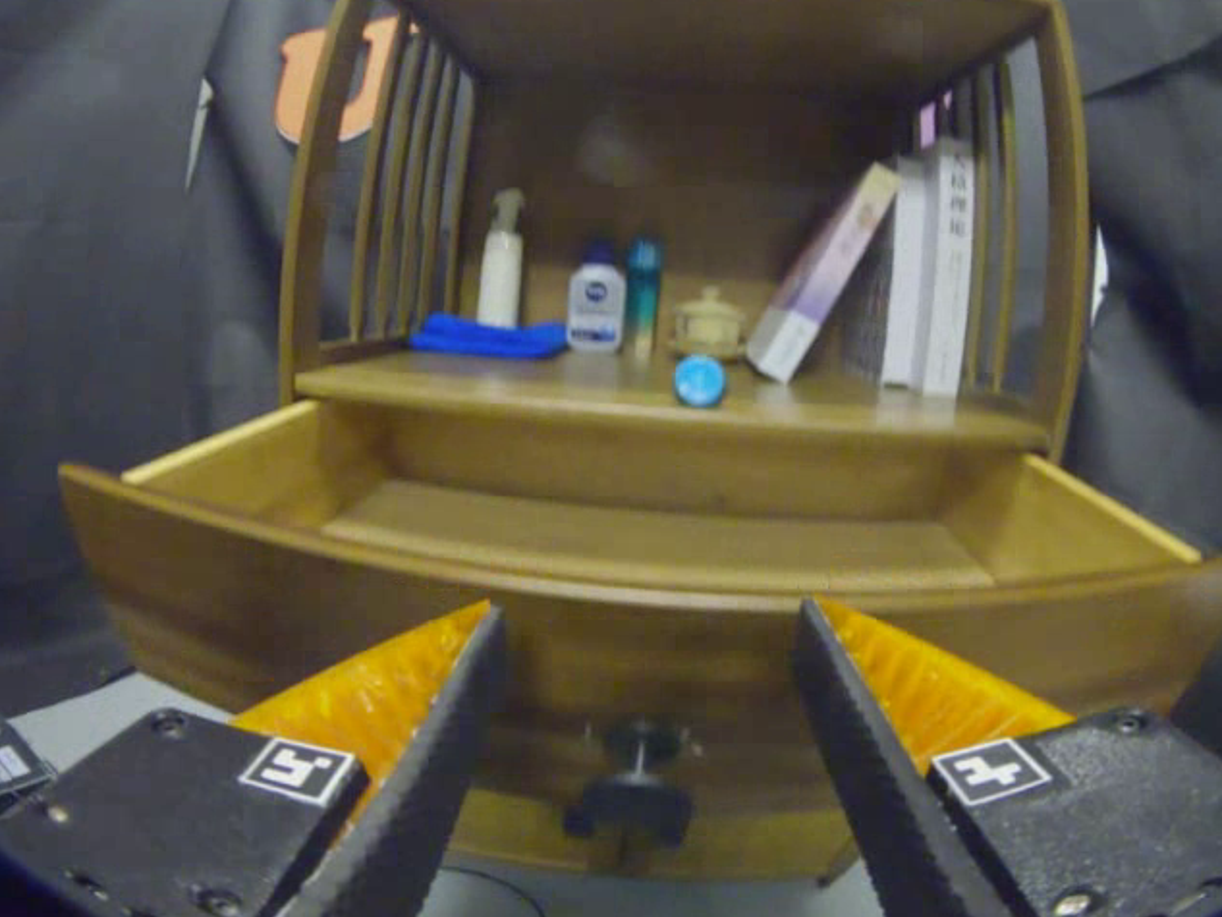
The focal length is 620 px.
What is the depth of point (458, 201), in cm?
67.2
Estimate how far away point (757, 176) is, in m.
0.694
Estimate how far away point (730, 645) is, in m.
0.144
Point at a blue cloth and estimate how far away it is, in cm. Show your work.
Pixel: (452, 334)
Edge pixels: (416, 332), (564, 342)
Size in pixels = √((564 - 416)² + (342 - 332)²) = 148 px
True size ≈ 14.8 cm
Distance = focal length · true size / size in pixels = 620 · 14.8 / 148 = 62.0 cm
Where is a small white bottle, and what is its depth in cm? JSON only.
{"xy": [597, 286], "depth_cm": 66.4}
